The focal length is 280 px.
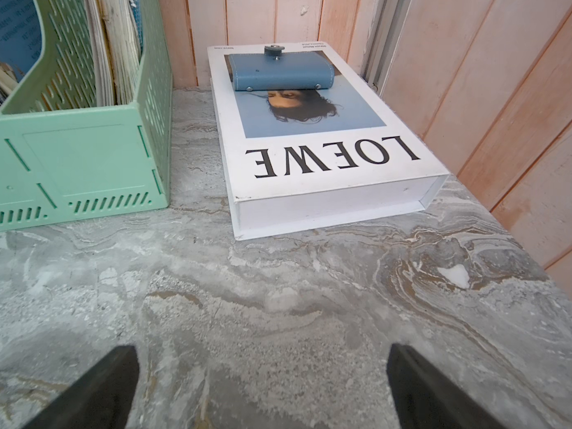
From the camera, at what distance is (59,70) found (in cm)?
22.3

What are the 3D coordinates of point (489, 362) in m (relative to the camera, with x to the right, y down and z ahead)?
(0.123, 0.084, 0.182)

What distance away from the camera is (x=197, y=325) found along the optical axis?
0.18 meters

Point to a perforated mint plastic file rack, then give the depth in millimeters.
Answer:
[14,173], 174 millimeters

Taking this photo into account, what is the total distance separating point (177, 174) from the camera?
259mm

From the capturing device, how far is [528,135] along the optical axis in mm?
273

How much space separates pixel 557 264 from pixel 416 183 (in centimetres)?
15.7

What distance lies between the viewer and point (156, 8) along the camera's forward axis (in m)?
0.29

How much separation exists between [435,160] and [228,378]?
0.22 meters

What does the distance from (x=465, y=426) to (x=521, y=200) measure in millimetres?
292

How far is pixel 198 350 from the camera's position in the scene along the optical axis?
6.60 inches

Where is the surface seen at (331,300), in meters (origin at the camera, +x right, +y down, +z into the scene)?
(0.031, 0.055, 0.197)

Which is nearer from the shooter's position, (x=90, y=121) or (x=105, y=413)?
(x=105, y=413)

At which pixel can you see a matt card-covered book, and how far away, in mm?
[312, 159], 225 mm

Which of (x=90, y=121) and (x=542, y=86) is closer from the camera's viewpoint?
(x=90, y=121)

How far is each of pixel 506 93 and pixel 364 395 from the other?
29.6 cm

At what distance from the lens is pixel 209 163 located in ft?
0.90

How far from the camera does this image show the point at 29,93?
18.1 cm
